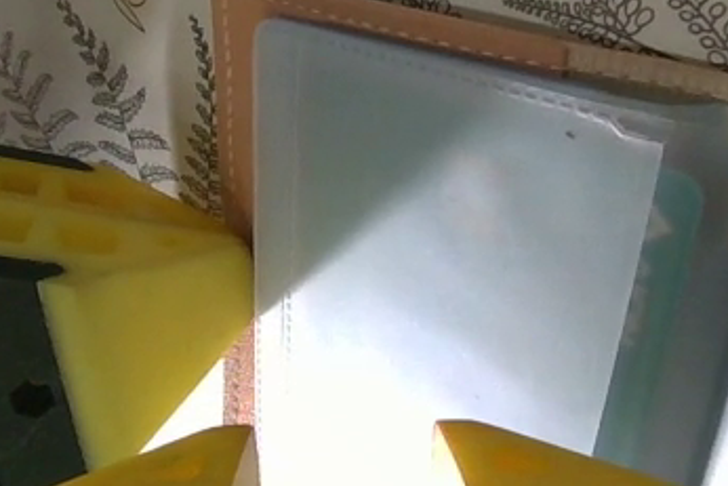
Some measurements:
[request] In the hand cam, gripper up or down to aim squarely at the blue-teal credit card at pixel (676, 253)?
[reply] Up.
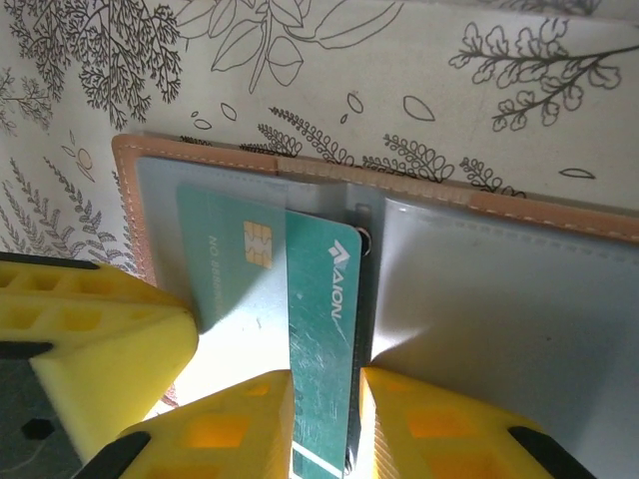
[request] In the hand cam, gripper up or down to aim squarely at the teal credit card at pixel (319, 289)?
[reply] Up.
